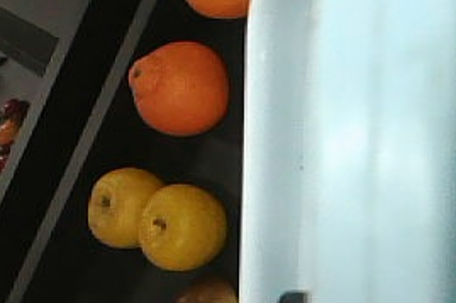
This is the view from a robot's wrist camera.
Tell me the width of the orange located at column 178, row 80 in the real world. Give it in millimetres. 89 mm
